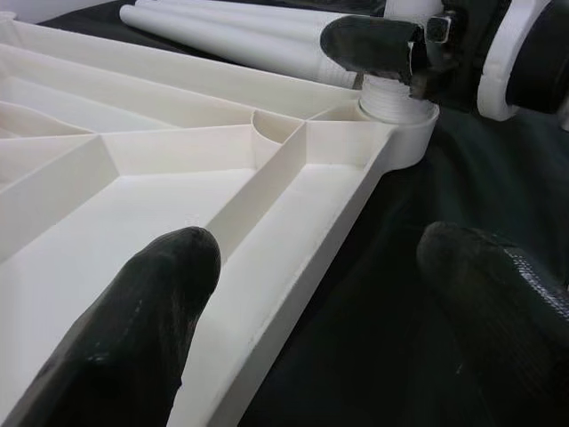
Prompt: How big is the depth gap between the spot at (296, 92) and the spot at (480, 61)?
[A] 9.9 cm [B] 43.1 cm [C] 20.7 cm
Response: A

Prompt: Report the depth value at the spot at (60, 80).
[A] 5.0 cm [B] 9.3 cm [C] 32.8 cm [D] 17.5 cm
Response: C

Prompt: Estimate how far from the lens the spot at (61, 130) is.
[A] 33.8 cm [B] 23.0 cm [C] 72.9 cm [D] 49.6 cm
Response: B

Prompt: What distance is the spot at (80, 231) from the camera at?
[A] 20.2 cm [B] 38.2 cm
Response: A

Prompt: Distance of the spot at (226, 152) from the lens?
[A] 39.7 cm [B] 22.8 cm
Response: B

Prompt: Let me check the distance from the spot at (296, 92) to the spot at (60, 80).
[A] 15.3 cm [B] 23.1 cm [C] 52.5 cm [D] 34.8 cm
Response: B

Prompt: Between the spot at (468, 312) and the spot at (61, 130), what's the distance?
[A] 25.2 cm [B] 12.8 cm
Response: A

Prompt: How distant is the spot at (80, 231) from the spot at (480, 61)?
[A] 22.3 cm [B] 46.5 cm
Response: A

